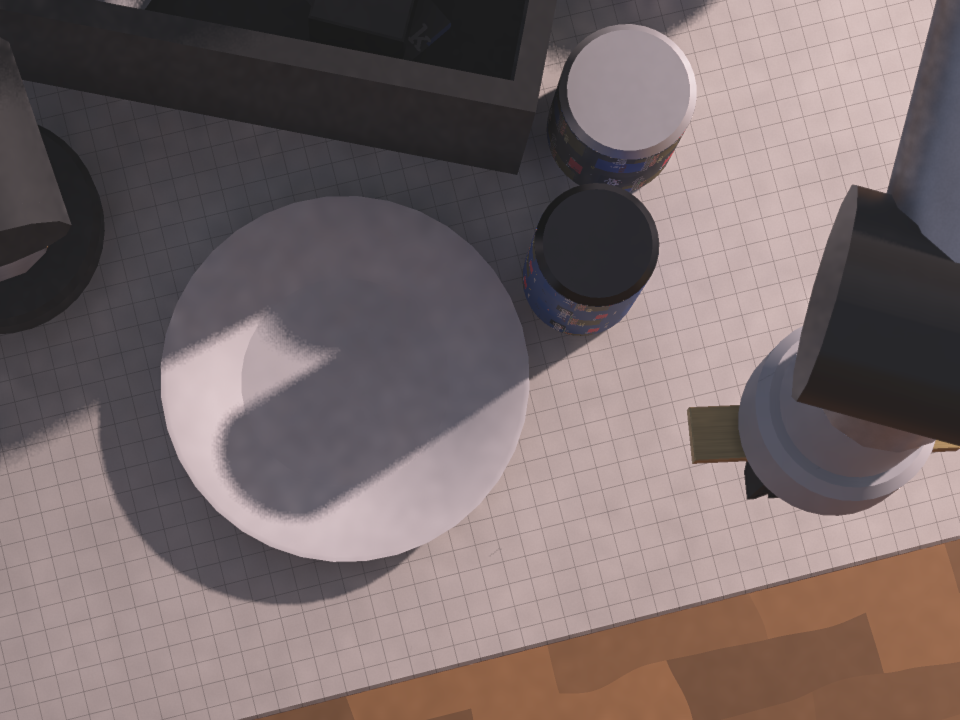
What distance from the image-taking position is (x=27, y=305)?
64.65 inches

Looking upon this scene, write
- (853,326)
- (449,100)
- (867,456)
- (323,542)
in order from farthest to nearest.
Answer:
(323,542) → (449,100) → (867,456) → (853,326)

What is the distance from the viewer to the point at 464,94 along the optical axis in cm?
153.0

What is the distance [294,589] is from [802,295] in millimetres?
332

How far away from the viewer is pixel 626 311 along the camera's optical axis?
1653mm

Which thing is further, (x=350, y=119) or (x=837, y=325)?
(x=350, y=119)

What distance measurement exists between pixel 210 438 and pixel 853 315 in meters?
0.69

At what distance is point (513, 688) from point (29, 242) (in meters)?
0.99

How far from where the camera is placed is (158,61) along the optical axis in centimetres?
157.8

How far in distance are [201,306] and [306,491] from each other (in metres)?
0.12

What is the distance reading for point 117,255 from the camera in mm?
1683

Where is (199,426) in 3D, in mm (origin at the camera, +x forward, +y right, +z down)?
(1657, -156, 37)

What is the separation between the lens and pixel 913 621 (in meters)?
2.42

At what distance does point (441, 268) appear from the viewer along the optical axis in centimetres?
167.6

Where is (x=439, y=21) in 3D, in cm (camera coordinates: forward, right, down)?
(170.4, -2.3, -19.3)

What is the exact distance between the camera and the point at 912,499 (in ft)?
5.53

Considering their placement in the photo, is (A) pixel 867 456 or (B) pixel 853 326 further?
(A) pixel 867 456
